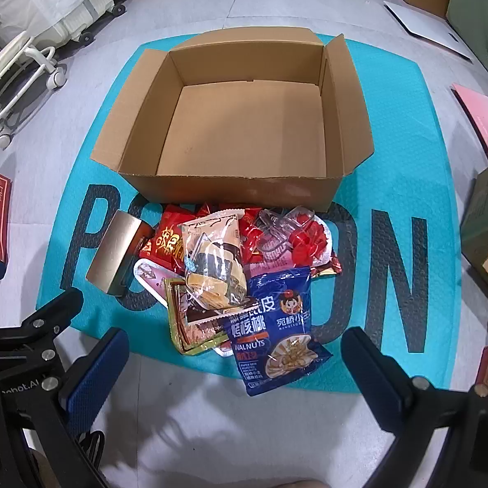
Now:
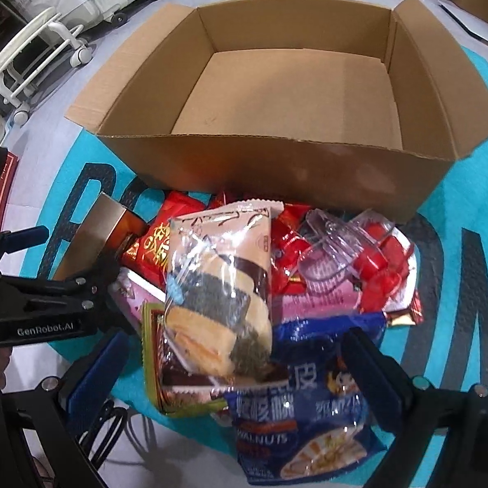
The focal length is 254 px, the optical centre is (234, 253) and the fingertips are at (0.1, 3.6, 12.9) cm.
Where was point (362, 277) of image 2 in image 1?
[294, 247]
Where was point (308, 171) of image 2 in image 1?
[257, 190]
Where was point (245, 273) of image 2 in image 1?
[228, 250]
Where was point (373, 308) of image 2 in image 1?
[301, 263]
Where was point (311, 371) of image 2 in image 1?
[270, 300]
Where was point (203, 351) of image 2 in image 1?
[211, 295]
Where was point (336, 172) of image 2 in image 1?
[273, 190]
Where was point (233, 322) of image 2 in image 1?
[224, 277]
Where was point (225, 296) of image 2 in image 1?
[219, 264]
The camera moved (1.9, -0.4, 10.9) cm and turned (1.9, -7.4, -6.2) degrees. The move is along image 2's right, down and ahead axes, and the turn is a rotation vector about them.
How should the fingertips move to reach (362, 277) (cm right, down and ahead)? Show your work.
Match in image 1: (294, 247)
Lens distortion: too large to triangulate
Estimated depth ≈ 13.3 cm
Right of the camera ≈ 7.4 cm
Down from the camera ≈ 1.3 cm
From the fingertips = (right, down, depth) - fingertips = (7.4, 1.3, 13.3) - (0.1, 3.6, 12.9) = (7.3, -2.3, 0.4) cm
Between the fingers? no
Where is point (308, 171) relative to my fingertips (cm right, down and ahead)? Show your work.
Match in image 1: (257, 190)
Lens distortion: small
Corrected for the turn = (257, 190) rotated by (-1.9, 7.4, 6.2) degrees = (297, 202)
Shift in y = 202 - 171 = 31 px
Pixels from centre = 202 - 253 = -51 px
Depth = (focal length * move down - pixels from centre * move ahead) / shift = (254 * (-0.4) - (-51) * 10.9) / 31 = (-101.6 - (-555.9)) / 31 = 454.3 / 31 = 14.7 cm
Right of the camera ≈ 4.6 cm
Down from the camera ≈ -5.1 cm
From the fingertips = (right, down, depth) - fingertips = (4.6, -5.1, 14.7) - (0.1, 3.6, 12.9) = (4.5, -8.7, 1.8) cm
Between the fingers? no
